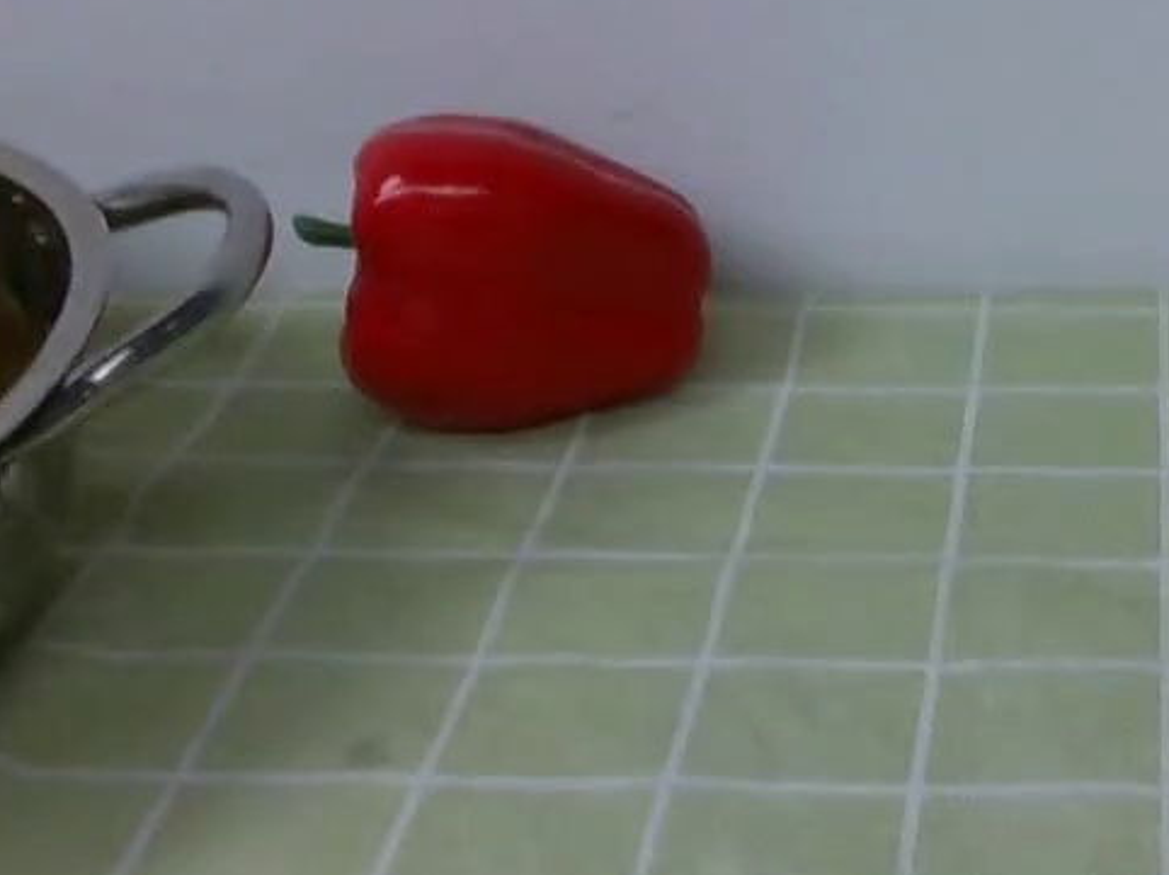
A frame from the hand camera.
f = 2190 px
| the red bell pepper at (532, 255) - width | 8.5cm. |
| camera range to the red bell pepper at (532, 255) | 48.9cm. |
